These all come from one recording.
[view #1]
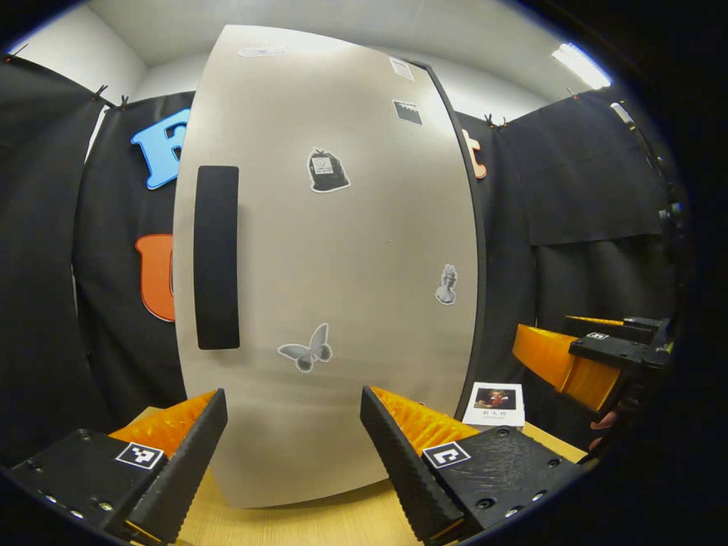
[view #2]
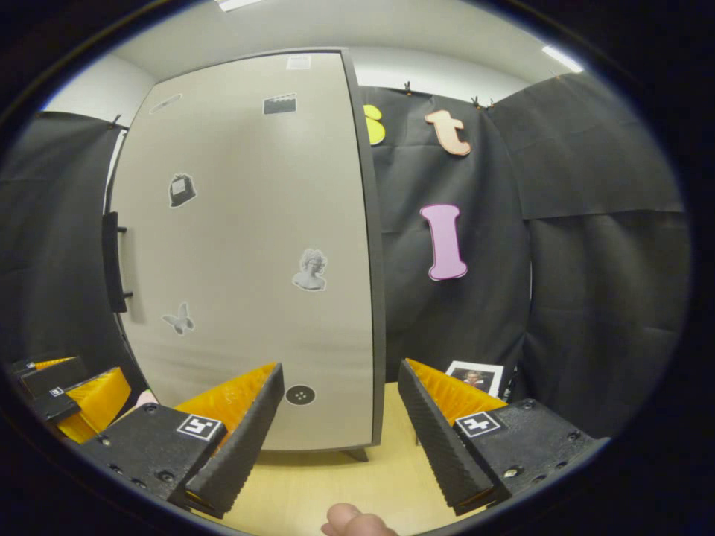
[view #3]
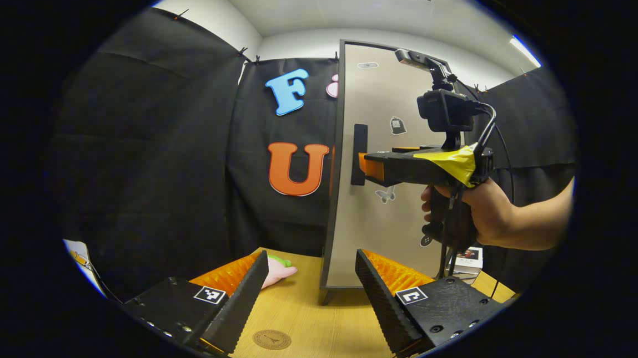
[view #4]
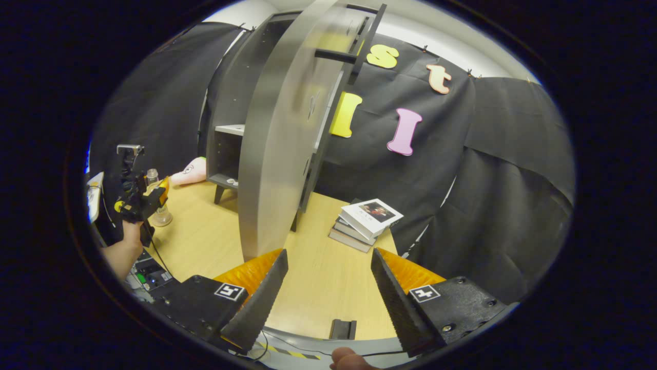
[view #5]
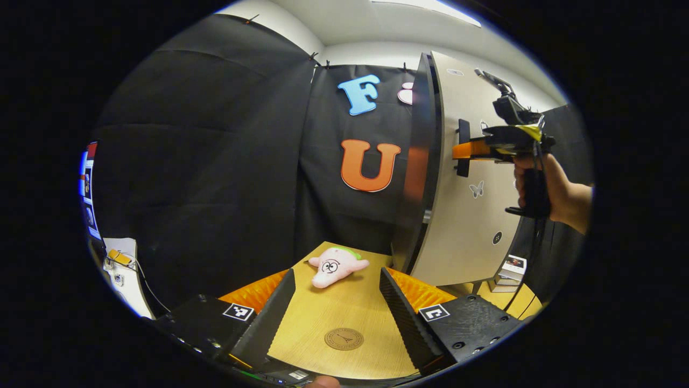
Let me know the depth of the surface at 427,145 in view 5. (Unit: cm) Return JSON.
{"value_cm": 36.0}
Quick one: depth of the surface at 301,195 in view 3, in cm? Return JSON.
{"value_cm": 83.0}
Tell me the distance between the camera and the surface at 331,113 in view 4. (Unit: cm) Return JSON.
{"value_cm": 39.2}
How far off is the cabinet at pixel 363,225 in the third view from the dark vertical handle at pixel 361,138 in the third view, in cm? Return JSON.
{"value_cm": 21.9}
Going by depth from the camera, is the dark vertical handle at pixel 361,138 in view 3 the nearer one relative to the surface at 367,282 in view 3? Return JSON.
{"value": false}
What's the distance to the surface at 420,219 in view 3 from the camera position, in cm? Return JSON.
{"value_cm": 37.4}
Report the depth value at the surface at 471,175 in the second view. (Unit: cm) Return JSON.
{"value_cm": 83.5}
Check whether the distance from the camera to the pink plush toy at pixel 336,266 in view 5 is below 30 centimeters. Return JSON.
{"value": false}
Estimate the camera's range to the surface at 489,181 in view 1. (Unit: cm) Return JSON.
{"value_cm": 98.7}
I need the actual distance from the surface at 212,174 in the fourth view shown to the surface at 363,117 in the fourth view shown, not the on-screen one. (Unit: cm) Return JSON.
{"value_cm": 77.8}
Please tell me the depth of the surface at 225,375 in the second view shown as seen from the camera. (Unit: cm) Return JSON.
{"value_cm": 24.3}
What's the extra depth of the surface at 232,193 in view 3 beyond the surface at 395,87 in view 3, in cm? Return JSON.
{"value_cm": 48.4}
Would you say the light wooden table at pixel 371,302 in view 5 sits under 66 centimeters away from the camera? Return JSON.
{"value": true}
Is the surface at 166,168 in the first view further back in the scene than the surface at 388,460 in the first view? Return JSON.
{"value": true}
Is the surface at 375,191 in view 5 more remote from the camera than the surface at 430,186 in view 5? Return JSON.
{"value": true}
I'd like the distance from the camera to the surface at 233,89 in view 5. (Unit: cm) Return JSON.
{"value_cm": 45.5}
